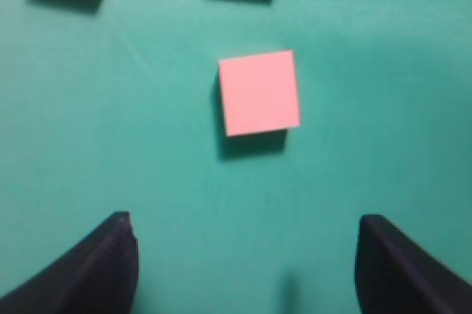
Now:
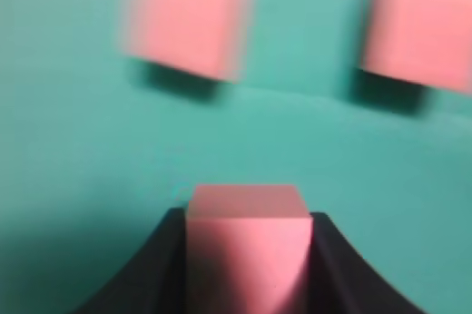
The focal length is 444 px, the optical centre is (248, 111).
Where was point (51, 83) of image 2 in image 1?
out of view
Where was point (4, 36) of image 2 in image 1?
out of view
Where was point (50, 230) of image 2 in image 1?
out of view
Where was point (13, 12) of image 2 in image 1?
out of view
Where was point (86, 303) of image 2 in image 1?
on the gripper
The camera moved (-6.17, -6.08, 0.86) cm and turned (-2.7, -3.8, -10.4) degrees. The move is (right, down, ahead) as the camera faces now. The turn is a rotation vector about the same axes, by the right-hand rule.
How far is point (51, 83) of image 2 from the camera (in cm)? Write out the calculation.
Same point in image 1: out of view, so can't triangulate
Estimated depth ≈ 18.8 cm
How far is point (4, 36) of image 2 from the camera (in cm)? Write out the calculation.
Same point in image 1: out of view, so can't triangulate
Estimated depth ≈ 18.5 cm
